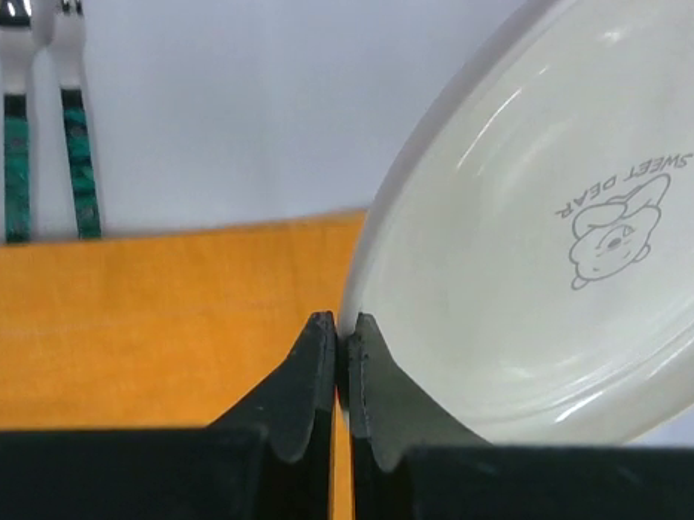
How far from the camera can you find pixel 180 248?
360 millimetres

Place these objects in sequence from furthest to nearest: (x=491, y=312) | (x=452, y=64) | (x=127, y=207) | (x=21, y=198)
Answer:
(x=452, y=64), (x=127, y=207), (x=21, y=198), (x=491, y=312)

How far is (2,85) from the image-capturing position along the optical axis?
0.311 metres

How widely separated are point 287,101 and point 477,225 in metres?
0.267

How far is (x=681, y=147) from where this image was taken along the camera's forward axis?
0.547 ft

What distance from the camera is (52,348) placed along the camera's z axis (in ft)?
1.077

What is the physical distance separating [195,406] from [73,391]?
74mm

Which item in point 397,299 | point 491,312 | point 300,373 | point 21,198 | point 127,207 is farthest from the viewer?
point 127,207

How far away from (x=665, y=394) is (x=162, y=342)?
0.892 ft

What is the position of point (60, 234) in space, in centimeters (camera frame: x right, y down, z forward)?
(-16.5, -1.5, 32.9)

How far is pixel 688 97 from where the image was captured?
0.156 m

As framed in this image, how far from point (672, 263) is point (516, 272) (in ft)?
0.222

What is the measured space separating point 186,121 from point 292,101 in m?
0.074

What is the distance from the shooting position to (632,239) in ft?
0.605

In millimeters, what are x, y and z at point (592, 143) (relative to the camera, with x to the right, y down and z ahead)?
(65, -31, 153)

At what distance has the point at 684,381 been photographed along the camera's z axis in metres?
0.225

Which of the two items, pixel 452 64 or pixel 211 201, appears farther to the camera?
pixel 452 64

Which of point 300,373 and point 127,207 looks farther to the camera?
point 127,207

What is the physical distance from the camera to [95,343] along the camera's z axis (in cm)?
33.9

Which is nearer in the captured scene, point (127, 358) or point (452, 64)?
point (127, 358)

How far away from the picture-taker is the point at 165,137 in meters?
0.354

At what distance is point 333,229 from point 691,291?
9.48 inches

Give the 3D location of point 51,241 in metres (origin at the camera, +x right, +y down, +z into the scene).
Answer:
(-0.169, -0.011, 0.327)
